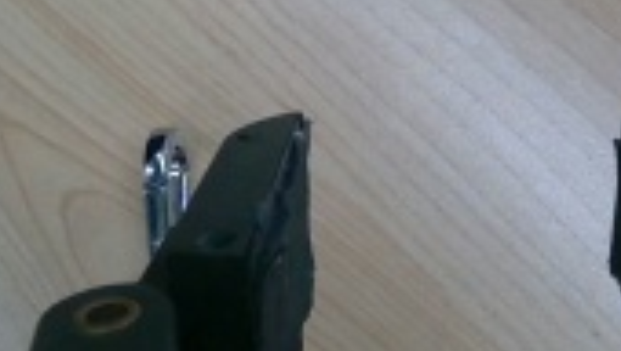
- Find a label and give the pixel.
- no label in view
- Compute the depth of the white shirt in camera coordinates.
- can't see any white shirt
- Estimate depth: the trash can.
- can't see any trash can
